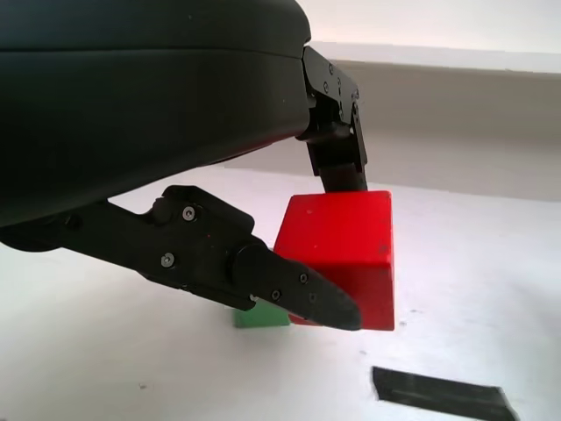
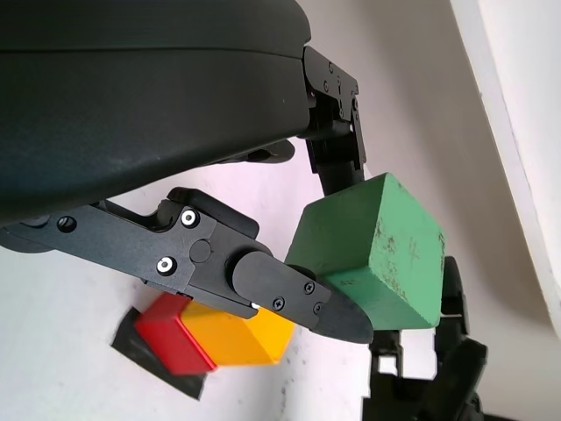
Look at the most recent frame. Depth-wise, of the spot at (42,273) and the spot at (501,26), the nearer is the spot at (42,273).
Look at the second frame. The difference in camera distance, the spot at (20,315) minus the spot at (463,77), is -26.9 centimetres.
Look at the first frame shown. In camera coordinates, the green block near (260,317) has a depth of 24.6 centimetres.
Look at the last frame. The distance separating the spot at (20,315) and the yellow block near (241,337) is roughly 11.6 centimetres.
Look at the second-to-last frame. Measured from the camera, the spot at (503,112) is 47.9 centimetres away.
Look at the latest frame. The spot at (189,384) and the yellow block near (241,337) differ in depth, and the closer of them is the yellow block near (241,337).
